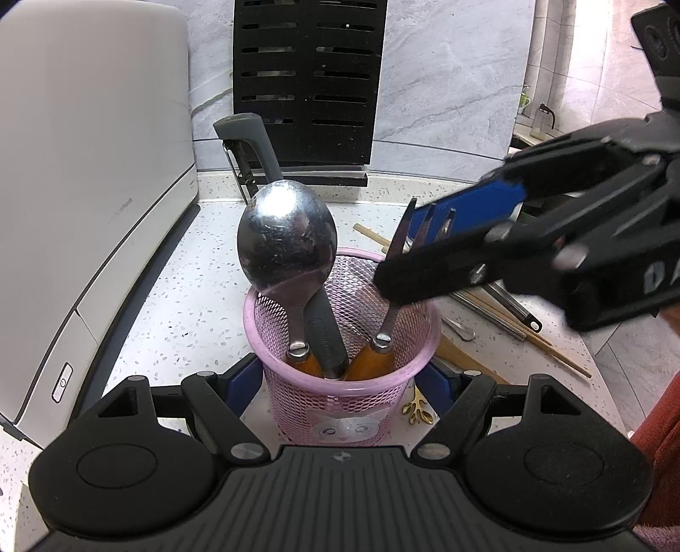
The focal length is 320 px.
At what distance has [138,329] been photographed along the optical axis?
232mm

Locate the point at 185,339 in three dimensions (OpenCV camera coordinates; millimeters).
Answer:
(-124, 45, 230)

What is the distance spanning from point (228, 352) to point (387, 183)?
0.30 metres

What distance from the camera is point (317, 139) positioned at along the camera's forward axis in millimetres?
332

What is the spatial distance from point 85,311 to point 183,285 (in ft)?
0.37

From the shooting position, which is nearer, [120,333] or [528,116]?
[120,333]

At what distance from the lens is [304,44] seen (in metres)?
0.26

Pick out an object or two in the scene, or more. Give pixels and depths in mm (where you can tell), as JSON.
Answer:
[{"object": "black slotted rack", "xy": [308, 81], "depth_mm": 287}, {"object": "white speckled counter", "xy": [179, 306], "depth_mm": 258}, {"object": "fork", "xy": [401, 240]}, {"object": "large white appliance", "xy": [85, 170], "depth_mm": 156}, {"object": "pink mesh cup", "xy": [340, 386]}, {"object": "spoon", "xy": [287, 242], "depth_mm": 110}]

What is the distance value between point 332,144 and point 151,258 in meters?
0.24

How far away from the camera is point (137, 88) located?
7.68 inches

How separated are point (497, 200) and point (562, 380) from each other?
20.1 centimetres

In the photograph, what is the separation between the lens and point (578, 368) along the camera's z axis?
222 millimetres

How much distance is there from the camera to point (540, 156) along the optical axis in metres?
0.11

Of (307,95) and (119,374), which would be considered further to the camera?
(307,95)

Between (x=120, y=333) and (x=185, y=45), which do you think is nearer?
(x=120, y=333)

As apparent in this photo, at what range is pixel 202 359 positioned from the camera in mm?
219

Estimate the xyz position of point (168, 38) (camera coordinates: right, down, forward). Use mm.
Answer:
(-176, -251, 215)

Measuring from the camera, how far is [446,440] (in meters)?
0.06
